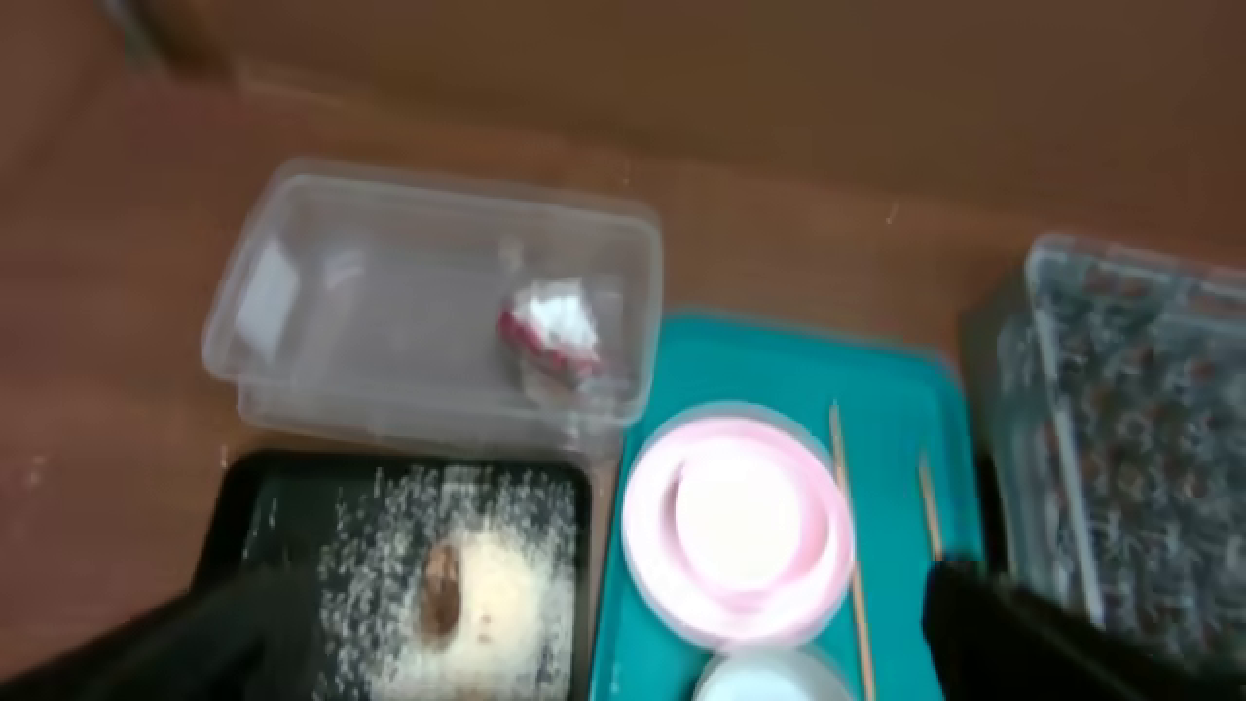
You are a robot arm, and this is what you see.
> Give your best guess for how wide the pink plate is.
187mm
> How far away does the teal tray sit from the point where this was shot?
592mm
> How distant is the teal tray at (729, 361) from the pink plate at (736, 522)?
154mm
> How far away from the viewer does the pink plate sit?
509mm
